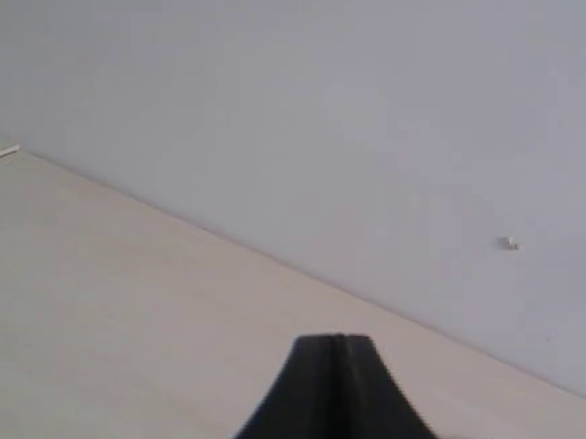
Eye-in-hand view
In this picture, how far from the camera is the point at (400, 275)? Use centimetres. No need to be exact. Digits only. 71
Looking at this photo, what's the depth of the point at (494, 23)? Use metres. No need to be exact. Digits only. 0.60
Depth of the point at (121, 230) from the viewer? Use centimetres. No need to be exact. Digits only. 66
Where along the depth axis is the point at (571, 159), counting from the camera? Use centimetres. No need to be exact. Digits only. 64
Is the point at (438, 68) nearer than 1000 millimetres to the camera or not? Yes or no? yes
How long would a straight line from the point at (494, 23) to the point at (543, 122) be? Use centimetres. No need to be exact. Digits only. 11
